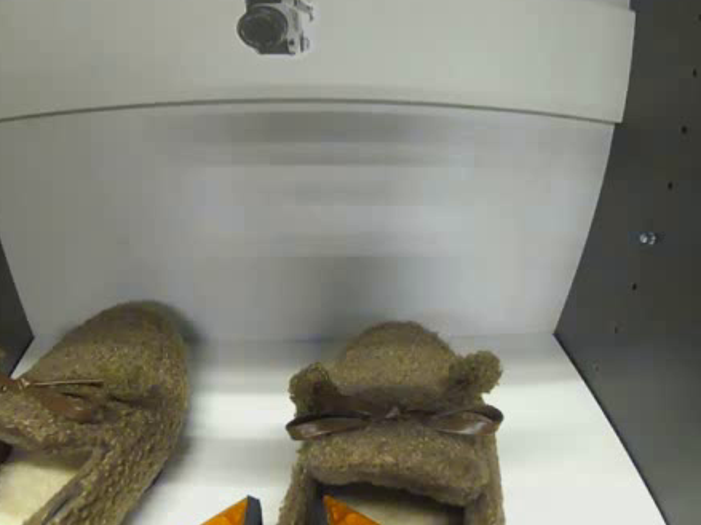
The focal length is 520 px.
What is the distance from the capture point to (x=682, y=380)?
8.17 inches

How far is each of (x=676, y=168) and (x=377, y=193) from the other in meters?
0.16

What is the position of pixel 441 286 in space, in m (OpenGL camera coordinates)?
(0.054, -0.016, -0.308)

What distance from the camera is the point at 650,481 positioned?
0.22 metres

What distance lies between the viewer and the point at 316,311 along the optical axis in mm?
307

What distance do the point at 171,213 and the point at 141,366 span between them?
0.326ft

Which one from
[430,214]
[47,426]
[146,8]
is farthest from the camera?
[430,214]

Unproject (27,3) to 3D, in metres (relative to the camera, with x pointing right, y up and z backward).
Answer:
(-0.151, 0.150, -0.190)

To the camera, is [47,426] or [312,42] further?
[312,42]

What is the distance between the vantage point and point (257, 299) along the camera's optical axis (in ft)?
0.98

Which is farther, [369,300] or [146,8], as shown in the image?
[369,300]

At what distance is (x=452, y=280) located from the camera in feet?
1.01

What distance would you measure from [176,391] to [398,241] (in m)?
0.15

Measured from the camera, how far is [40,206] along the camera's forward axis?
9.81 inches

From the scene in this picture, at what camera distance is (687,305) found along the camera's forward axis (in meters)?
0.21

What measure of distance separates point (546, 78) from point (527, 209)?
0.09 meters

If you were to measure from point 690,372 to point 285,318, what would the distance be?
22.7 centimetres

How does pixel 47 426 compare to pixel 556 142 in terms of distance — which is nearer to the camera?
pixel 47 426

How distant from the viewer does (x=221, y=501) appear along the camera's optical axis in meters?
0.21

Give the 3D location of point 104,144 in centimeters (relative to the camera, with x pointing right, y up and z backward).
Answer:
(-12.2, 7.0, -23.7)

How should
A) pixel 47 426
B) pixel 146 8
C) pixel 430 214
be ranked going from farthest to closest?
1. pixel 430 214
2. pixel 146 8
3. pixel 47 426

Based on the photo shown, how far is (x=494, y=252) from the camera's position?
11.81 inches

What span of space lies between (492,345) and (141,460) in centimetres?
23.4
